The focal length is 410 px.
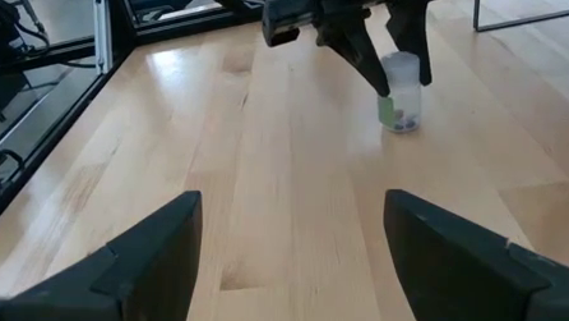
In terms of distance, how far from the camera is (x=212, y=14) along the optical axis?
72.1 cm

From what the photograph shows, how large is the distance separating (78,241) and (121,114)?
226 mm

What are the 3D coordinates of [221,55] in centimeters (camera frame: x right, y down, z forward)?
(-9.6, -15.8, 61.0)

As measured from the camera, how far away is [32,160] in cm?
44.3

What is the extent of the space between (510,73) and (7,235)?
1.607 ft

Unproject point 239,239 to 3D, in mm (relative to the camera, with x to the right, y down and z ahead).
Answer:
(-33, 56, 295)

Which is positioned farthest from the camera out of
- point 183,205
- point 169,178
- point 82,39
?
point 82,39

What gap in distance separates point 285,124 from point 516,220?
21.8 cm

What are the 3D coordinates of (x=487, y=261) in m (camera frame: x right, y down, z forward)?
(0.033, 0.016, 0.070)

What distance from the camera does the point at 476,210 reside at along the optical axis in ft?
0.91

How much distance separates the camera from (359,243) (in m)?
0.27

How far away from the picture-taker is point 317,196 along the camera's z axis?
318 millimetres

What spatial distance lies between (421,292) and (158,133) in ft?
1.31

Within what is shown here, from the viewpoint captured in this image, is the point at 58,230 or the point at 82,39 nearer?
the point at 58,230

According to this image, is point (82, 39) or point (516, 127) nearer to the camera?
point (516, 127)

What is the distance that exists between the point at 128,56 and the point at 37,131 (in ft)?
0.80

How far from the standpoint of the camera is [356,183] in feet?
1.05

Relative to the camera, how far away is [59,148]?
0.47 m

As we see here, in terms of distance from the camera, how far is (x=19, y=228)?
0.35 m

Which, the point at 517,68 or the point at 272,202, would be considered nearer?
the point at 272,202

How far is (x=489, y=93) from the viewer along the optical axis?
15.15 inches

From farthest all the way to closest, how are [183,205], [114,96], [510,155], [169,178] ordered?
[114,96] > [169,178] > [510,155] > [183,205]

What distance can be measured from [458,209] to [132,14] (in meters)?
0.67
